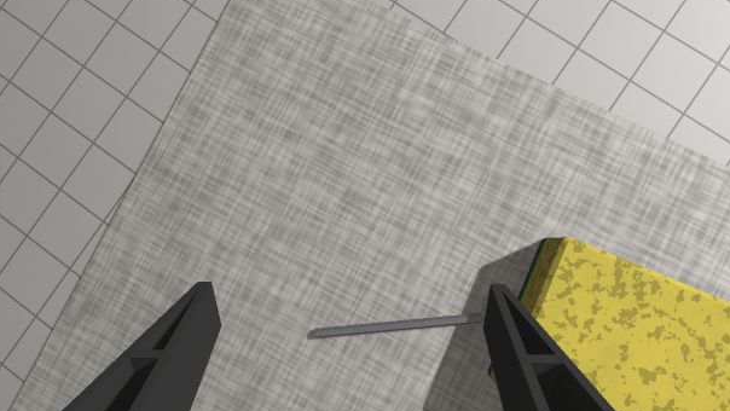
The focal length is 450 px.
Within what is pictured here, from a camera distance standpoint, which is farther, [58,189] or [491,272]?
[58,189]

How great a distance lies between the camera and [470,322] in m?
0.219

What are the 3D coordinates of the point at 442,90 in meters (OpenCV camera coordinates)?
(0.040, -0.060, 0.234)

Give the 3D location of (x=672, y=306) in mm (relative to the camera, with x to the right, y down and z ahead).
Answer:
(129, 42, 188)

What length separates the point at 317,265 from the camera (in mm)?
231

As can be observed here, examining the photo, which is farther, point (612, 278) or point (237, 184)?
point (237, 184)

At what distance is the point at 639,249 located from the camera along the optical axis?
0.221 m

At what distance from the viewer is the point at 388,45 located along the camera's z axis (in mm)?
238

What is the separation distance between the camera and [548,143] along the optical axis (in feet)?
0.748

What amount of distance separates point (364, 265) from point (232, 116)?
0.105m

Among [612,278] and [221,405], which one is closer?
[612,278]

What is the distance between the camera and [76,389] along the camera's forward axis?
0.768 ft

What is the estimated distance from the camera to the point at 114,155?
24.5cm

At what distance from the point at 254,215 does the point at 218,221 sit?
0.020m

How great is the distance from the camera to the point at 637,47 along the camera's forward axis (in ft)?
0.758

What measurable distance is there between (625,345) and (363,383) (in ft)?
0.392

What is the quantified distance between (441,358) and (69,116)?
238mm
